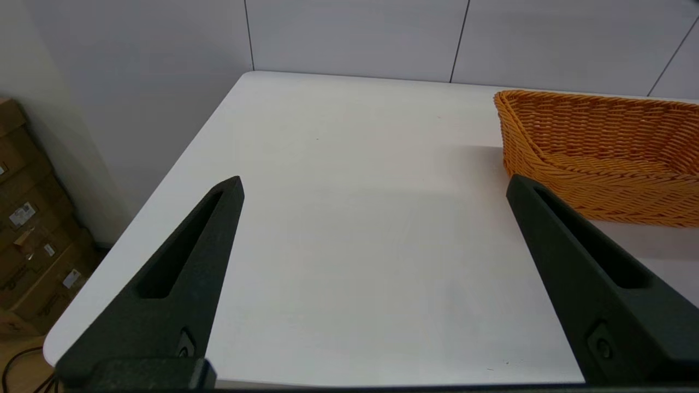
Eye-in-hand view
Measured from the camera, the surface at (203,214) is 4 inches away.
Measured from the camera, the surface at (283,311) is 12 inches away.
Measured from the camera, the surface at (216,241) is 4 inches away.
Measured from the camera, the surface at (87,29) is 26 inches away.
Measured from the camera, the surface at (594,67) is 27 inches away.
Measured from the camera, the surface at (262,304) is 12 inches away.
